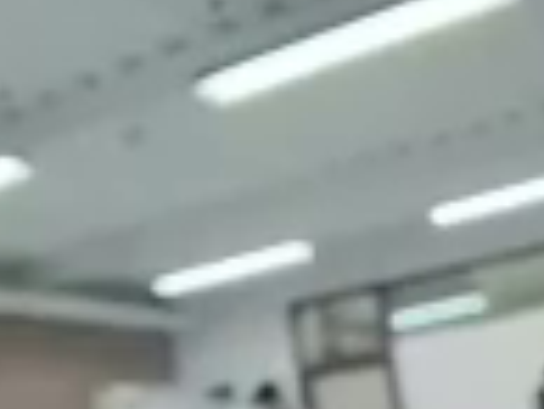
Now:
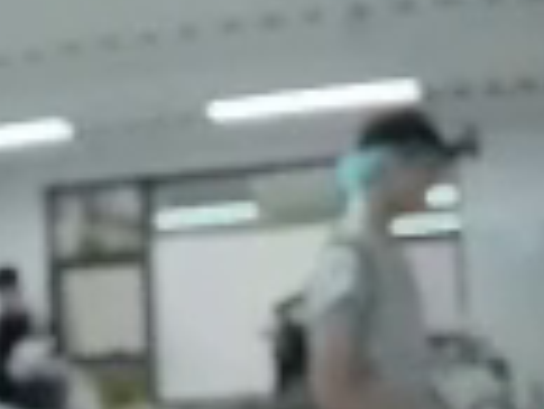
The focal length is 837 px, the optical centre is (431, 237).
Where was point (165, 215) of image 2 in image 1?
[400, 316]
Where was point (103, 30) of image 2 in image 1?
[328, 159]
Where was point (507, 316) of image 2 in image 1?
out of view
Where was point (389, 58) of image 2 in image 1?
out of view
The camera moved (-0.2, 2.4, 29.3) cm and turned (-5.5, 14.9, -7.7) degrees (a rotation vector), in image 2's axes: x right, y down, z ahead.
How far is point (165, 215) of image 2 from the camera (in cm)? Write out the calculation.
Match in image 1: (400, 316)
Lens distortion: too large to triangulate
Depth ≈ 463.2 cm
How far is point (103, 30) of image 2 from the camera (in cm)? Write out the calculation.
Match in image 1: (328, 159)
Lens distortion: too large to triangulate
Depth ≈ 417.2 cm
